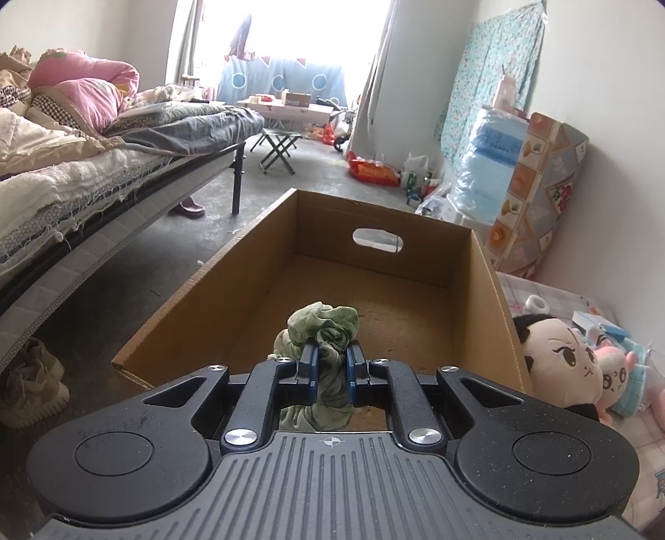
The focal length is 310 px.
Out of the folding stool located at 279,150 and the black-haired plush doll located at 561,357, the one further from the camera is the folding stool.
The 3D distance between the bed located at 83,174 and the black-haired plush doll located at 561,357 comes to 71cm.
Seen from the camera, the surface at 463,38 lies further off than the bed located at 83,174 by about 134cm.
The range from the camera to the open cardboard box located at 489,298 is 30cm.
